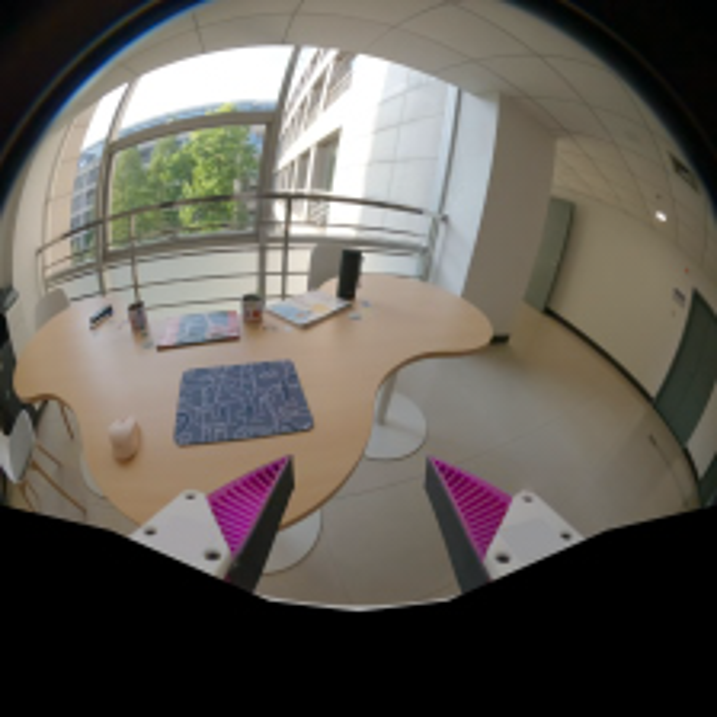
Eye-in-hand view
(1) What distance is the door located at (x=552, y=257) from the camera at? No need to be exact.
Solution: 382 centimetres
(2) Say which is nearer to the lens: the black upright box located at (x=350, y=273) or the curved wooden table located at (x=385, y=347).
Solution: the curved wooden table
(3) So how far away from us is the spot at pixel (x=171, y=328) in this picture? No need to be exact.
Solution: 78 centimetres
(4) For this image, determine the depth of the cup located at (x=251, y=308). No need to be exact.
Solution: 85 centimetres
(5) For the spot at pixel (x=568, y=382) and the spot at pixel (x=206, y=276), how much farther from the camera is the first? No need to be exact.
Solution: 46 centimetres
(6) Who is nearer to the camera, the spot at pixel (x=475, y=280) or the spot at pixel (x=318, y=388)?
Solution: the spot at pixel (x=318, y=388)
